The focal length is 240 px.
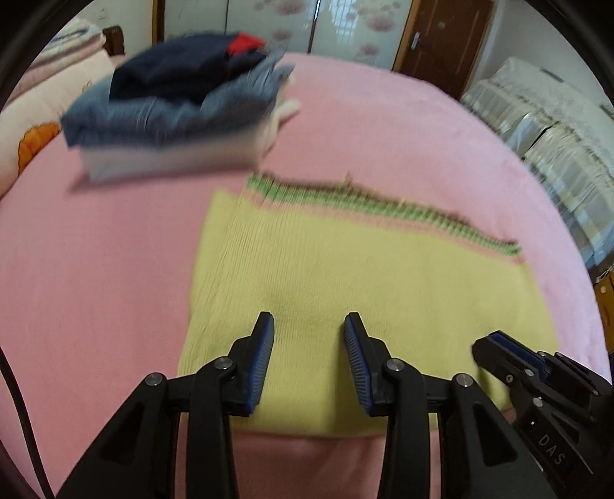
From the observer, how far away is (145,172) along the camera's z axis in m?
0.211

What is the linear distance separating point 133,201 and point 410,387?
10.39 inches

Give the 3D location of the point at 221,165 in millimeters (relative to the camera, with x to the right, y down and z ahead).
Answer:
(-90, -100, 223)

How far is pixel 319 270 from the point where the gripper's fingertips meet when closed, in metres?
0.034

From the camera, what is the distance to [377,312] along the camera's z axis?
0.446 feet

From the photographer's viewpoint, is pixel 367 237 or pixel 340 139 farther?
pixel 340 139

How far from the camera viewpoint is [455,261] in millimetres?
170

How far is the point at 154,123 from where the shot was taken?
0.539 ft

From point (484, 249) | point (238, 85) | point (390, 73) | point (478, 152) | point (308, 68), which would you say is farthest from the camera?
point (390, 73)

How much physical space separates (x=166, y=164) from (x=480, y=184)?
1.513 feet

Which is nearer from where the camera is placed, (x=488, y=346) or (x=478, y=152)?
(x=488, y=346)

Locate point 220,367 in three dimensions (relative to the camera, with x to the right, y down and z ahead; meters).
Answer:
(-0.030, 0.037, 0.072)

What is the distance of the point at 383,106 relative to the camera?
0.446 meters

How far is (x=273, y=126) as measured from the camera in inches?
10.36

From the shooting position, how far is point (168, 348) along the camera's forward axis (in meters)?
0.120

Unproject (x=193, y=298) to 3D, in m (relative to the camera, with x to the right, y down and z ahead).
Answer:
(-0.068, 0.023, 0.129)

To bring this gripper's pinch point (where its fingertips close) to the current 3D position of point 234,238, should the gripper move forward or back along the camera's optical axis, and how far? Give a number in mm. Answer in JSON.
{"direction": "forward", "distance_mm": 21}

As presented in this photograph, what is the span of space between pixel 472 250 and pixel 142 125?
1.122 feet

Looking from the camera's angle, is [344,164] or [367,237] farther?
[344,164]

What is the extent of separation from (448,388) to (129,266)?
0.693 ft

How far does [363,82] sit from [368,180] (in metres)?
0.629

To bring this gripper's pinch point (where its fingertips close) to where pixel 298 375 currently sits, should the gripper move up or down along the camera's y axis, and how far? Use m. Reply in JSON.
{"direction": "down", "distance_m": 0.025}

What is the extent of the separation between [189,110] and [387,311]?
23.6 cm

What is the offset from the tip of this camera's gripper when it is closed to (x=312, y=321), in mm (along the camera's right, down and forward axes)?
(3, -1, -2)

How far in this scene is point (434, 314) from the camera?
0.459 feet

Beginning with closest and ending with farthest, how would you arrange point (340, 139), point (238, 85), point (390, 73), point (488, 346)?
point (488, 346) < point (238, 85) < point (340, 139) < point (390, 73)

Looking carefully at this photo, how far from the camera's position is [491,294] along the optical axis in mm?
158
